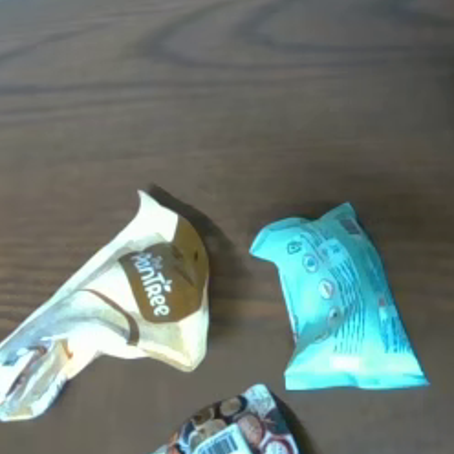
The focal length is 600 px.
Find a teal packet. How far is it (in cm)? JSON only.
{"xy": [356, 354], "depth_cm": 34.1}
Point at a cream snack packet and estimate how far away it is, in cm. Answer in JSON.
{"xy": [127, 308], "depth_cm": 38.3}
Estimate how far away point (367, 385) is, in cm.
34.9
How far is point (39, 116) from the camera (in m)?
0.532
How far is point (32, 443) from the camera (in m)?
0.423
